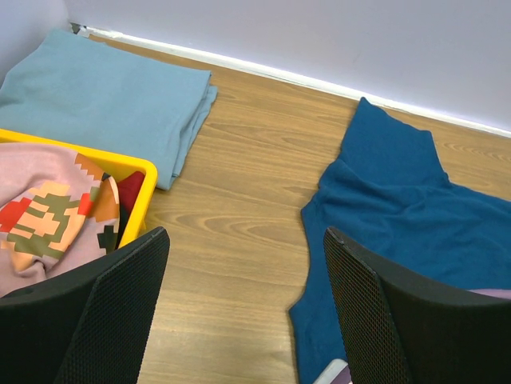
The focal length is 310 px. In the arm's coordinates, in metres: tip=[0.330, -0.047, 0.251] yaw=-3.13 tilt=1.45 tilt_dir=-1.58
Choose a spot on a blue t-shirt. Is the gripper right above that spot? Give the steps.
Blue t-shirt: pixel (387, 192)
Going straight down, the gripper lands at: (204, 327)
Error right in the image ≈ 0.263 m
Error up in the image ≈ 0.205 m
Image right, in the arm's axes = (cos(yaw), sin(yaw)) = (cos(-3.13), sin(-3.13)) = (-1.000, -0.012)
Image up, in the arm's axes = (-sin(yaw), cos(yaw)) = (0.012, -1.000)
Move = error right · image right + error up · image up = 0.263 · (-1.000, -0.012) + 0.205 · (0.012, -1.000) = (-0.261, -0.208) m
New position = tip + move = (0.330, -0.047) + (-0.261, -0.208) = (0.069, -0.255) m
Distance to move = √((-0.261)² + (-0.208)²) = 0.334 m
Lined up (within 0.02 m)? 0.334 ≥ 0.02, so no
